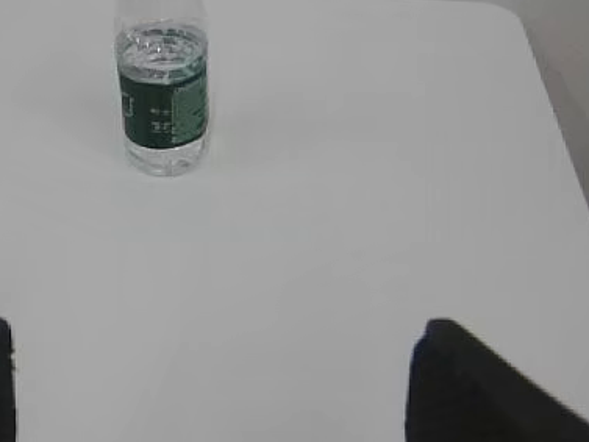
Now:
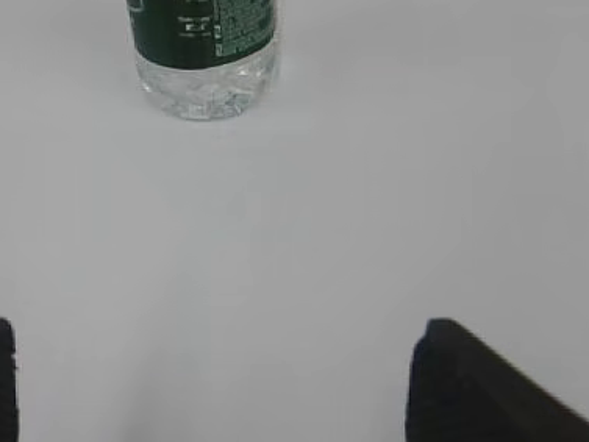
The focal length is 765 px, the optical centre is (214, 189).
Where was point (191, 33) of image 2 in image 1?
[158, 130]
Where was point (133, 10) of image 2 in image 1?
[125, 114]
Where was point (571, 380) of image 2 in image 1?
[336, 324]
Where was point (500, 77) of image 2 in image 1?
[336, 158]
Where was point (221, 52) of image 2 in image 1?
[175, 141]
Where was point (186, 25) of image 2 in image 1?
[156, 126]
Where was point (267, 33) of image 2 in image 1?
[202, 129]
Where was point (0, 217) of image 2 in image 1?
[45, 230]
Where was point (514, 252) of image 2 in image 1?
[323, 261]
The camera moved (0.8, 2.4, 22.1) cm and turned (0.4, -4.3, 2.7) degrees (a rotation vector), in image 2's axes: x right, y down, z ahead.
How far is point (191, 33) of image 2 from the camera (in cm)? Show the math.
In image 1: (158, 130)
Lens distortion: small
With the camera's turn undone = (158, 130) rotated by (-0.4, 4.3, -2.7) degrees = (213, 137)
Parallax in y = 137 - 33 = 104 px
Pixels from centre = 137 - 189 = -52 px
Depth = (focal length * move down - pixels from centre * move ahead) / parallax = (765 * 2.4 - (-52) * 22.1) / 104 = (1836 - (-1149.2)) / 104 = 2985.2 / 104 = 28.7 cm
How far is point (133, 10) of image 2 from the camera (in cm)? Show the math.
In image 1: (125, 114)
Lens distortion: small
With the camera's turn undone = (125, 114) rotated by (-0.4, 4.3, -2.7) degrees = (180, 123)
Parallax in y = 123 - 10 = 113 px
Pixels from centre = 123 - 189 = -66 px
Depth = (focal length * move down - pixels from centre * move ahead) / parallax = (765 * 2.4 - (-66) * 22.1) / 113 = (1836 - (-1458.6)) / 113 = 3294.6 / 113 = 29.2 cm
